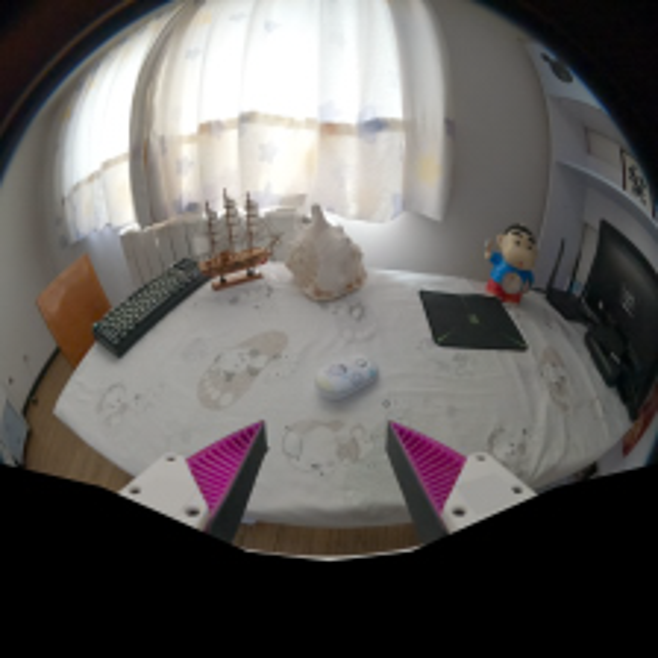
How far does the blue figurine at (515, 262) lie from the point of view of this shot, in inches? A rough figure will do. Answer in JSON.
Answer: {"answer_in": 20}
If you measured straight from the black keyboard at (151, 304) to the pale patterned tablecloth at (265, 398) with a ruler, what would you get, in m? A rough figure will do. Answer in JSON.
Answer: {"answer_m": 0.35}
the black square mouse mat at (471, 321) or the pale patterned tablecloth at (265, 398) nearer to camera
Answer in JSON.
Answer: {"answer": "pale patterned tablecloth"}
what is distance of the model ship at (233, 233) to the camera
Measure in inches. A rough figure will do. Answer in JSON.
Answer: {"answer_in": 21}
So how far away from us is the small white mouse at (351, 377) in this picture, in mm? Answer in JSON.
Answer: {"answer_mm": 368}
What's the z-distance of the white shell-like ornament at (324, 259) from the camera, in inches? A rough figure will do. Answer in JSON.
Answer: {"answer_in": 21}
